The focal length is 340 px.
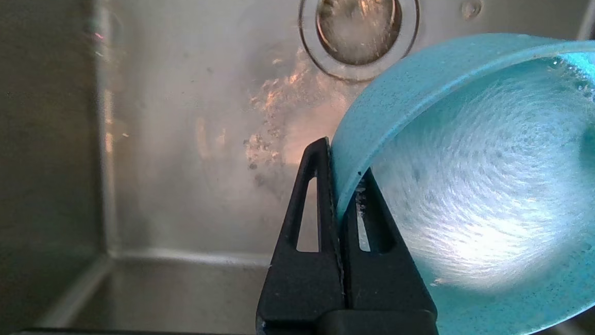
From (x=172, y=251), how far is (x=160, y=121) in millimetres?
142

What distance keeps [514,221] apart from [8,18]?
310mm

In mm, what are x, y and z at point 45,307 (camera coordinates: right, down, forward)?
(-199, 111, 261)

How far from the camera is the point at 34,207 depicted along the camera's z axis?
239mm

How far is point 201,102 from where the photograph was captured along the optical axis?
32.2cm

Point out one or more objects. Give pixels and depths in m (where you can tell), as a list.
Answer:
- sink [172,131]: 0.327 m
- drain strainer [359,22]: 0.318 m
- teal bowl [482,182]

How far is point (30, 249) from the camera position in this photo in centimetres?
23.9

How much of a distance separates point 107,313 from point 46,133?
0.548ft

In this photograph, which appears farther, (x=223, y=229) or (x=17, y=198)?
(x=223, y=229)

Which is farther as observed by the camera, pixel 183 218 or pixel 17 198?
pixel 183 218

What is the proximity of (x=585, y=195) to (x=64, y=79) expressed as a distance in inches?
13.55

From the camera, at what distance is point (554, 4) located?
1.028ft

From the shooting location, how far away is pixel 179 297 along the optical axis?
1.080ft

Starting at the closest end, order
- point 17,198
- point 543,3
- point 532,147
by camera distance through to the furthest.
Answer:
point 532,147 → point 17,198 → point 543,3

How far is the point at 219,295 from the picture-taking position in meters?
0.34

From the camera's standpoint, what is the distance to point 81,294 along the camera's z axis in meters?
0.30

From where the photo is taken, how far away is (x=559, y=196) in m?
0.16

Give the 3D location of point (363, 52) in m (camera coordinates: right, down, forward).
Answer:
(0.066, -0.114, 0.329)
